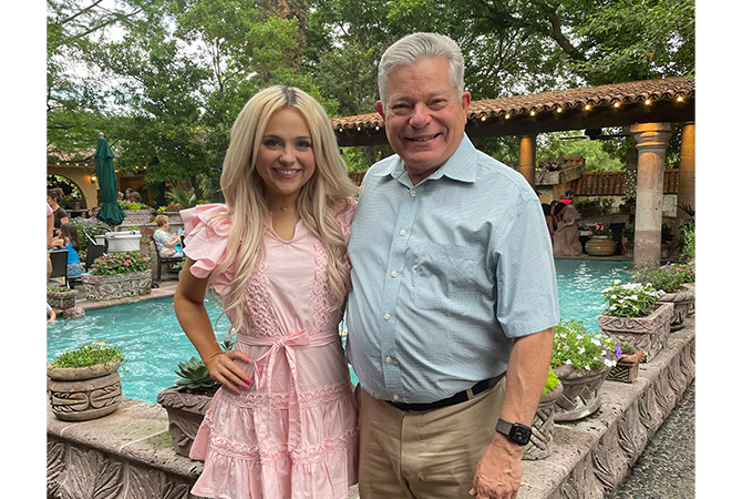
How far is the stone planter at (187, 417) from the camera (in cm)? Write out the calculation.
Opposite edges: (205, 394), (180, 455)
Actual span ≈ 30.0 cm
Span in pixels = √((205 − 180)² + (455 − 394)²) = 66 px
Focal length ≈ 570 px
Depth = focal length × actual span ÷ span in pixels = 570 × 30.0 ÷ 66 = 259.1 cm
